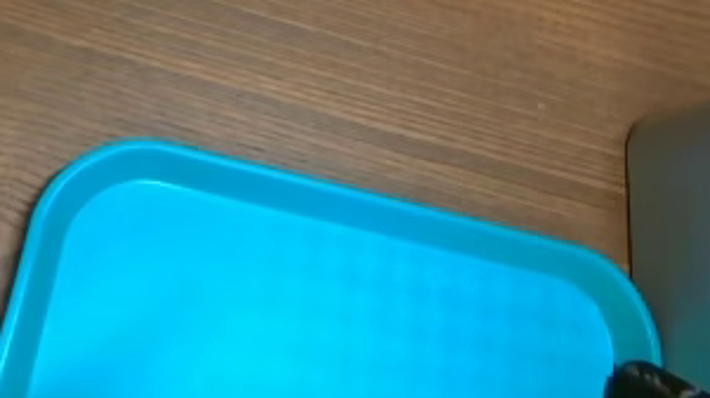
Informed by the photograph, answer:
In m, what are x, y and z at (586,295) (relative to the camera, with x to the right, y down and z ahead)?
(0.113, 0.047, 0.410)

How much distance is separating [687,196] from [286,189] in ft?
0.678

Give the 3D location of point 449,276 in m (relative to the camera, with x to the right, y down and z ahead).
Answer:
(0.043, 0.036, 0.380)

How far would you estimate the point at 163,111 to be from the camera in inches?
13.38

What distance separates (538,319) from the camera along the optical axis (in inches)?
15.60

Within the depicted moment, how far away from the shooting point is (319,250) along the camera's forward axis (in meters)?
0.355

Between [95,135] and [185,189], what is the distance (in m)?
0.046

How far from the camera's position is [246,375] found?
0.328m

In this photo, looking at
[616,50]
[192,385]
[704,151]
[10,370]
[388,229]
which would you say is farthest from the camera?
[616,50]

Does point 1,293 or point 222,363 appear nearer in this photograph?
point 1,293

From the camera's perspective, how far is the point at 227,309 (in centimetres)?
33.0

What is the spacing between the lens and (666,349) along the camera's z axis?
0.404 m

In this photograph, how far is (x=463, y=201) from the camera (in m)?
0.399

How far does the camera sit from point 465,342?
37.6 cm

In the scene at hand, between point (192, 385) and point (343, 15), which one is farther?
point (343, 15)

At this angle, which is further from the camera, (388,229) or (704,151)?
(704,151)

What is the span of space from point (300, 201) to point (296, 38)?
8.6 centimetres

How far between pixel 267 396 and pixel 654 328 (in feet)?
0.649

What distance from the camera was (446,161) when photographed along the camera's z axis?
401 millimetres

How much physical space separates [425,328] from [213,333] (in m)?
0.101

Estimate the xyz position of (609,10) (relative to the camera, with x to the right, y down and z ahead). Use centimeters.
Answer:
(15.1, -11.4, 47.8)

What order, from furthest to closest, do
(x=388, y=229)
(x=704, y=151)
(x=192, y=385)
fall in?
1. (x=704, y=151)
2. (x=388, y=229)
3. (x=192, y=385)

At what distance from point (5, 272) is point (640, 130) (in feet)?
1.121
